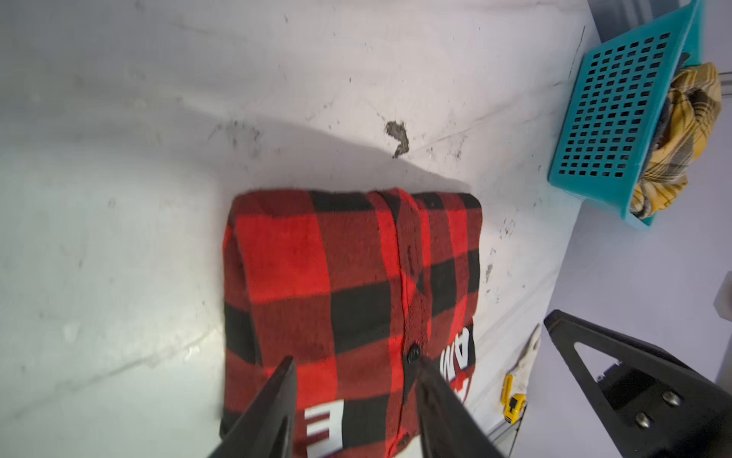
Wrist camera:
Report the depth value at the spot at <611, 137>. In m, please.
approx. 0.35 m
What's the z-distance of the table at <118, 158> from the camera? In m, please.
approx. 0.12 m
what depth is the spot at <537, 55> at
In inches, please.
approx. 12 in
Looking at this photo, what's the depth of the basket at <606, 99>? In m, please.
approx. 0.36 m
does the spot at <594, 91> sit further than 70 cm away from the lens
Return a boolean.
false
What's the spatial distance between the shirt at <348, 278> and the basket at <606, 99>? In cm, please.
approx. 45 cm
